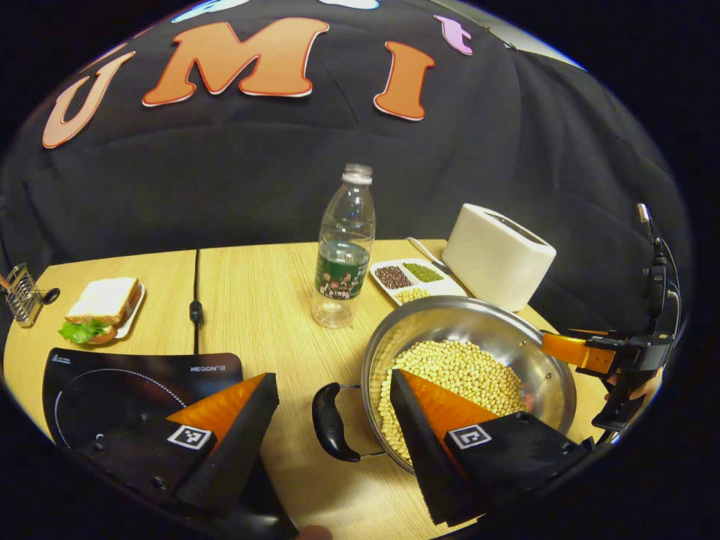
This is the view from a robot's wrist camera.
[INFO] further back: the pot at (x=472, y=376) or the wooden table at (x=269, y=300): the wooden table
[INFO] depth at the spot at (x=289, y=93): 34 cm
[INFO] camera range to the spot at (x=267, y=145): 40 cm
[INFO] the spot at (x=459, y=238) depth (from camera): 46 cm
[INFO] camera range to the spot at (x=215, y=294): 31 cm
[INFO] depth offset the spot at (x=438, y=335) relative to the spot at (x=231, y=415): 21 cm
